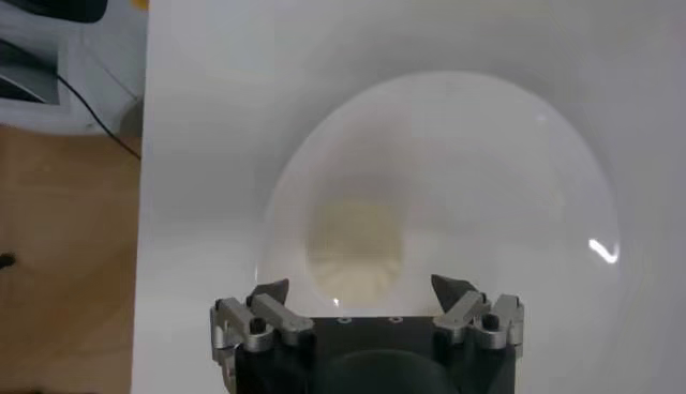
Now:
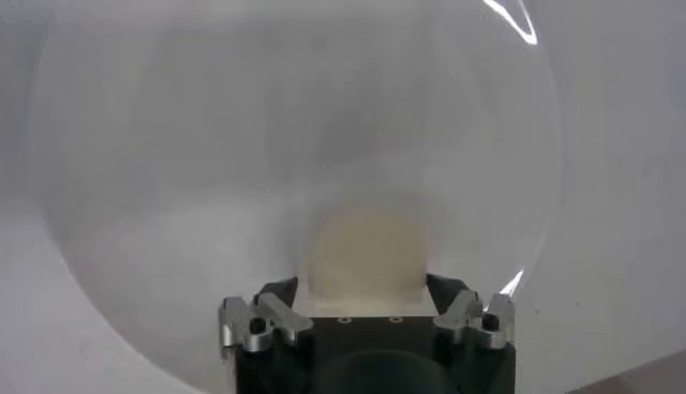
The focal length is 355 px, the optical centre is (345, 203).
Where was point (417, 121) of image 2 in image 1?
[505, 251]
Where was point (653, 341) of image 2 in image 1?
out of view
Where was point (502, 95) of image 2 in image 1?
[573, 244]
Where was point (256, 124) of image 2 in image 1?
[394, 236]
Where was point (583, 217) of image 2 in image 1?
[622, 347]
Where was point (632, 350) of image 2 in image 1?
out of view
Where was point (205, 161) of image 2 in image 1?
[356, 255]
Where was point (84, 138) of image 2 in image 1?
[289, 230]
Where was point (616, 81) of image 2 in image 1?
[669, 243]
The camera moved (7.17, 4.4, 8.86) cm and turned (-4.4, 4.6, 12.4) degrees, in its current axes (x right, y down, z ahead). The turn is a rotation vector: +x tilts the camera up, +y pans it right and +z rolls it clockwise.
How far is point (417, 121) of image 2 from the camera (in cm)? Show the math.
Match in image 1: (505, 251)
Lens distortion: small
With the camera's turn undone = (505, 251) rotated by (4.4, -4.6, -12.4) degrees = (475, 191)
Shift in y = 191 - 121 = 70 px
Pixels from centre = 191 - 203 = -12 px
Depth = (focal length * move down - pixels from centre * move ahead) / shift = (355 * 4.4 - (-12) * 8.86) / 70 = (1562 - (-106.32)) / 70 = 1668.32 / 70 = 23.8 cm
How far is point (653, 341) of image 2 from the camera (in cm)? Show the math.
Match in image 1: out of view, so can't triangulate
Depth ~ 32.4 cm
